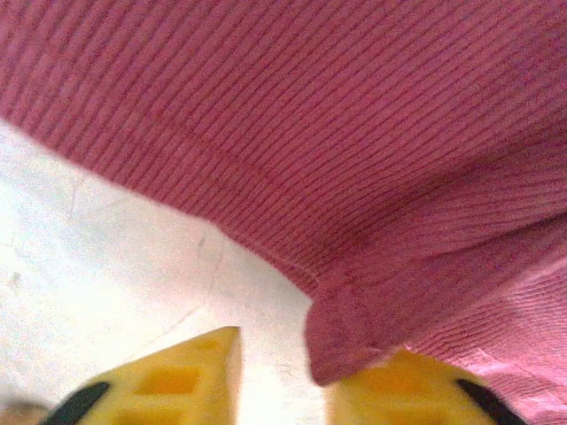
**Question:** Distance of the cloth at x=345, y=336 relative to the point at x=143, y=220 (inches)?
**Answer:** 2.2

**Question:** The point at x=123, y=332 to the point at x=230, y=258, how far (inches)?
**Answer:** 2.3

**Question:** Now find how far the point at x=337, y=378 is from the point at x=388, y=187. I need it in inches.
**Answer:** 1.6

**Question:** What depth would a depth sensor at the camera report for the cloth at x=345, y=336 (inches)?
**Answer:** 3.1

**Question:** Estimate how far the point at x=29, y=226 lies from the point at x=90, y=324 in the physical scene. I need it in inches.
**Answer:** 1.8

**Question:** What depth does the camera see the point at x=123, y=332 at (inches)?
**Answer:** 4.8

